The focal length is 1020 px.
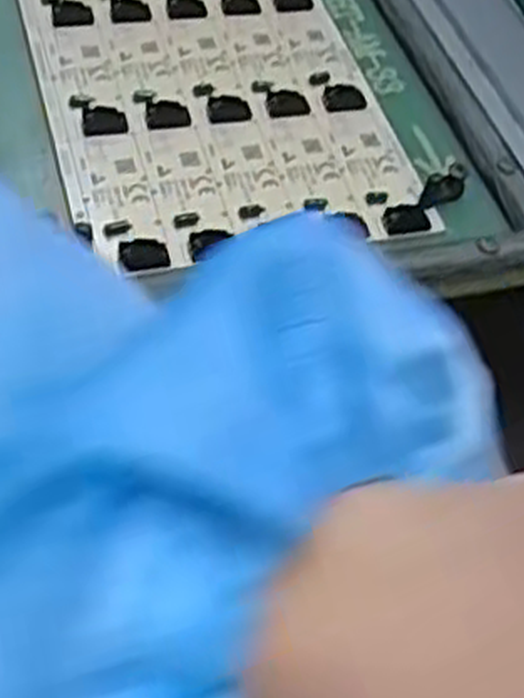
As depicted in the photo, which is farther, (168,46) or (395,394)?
(168,46)

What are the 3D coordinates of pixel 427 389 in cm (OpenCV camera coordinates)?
(2.9, 0.7, 18.2)

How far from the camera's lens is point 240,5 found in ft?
1.394

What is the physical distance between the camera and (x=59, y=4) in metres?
0.404

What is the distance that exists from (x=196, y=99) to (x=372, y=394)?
24.2cm

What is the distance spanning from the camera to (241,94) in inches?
15.34

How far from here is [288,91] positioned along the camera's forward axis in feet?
1.290

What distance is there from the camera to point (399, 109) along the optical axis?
1.328ft

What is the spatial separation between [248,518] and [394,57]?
31.2cm

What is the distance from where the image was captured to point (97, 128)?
0.369 meters

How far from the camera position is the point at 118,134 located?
0.371 meters

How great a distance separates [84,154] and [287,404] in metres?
0.232

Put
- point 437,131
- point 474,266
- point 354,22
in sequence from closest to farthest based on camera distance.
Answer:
point 474,266, point 437,131, point 354,22

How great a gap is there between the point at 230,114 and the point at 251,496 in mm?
255

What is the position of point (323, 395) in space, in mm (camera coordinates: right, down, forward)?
(10, 7, 165)

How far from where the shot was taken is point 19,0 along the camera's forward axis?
406 mm

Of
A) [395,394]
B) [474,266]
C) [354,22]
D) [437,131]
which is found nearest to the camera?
[395,394]

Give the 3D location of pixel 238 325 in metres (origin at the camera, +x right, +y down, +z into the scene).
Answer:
(-0.004, -0.004, 0.155)

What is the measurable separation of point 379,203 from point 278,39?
99 mm

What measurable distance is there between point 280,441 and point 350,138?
25.3 centimetres

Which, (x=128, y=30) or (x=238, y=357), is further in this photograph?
(x=128, y=30)

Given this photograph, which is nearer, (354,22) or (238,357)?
(238,357)

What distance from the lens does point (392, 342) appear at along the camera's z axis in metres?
0.174
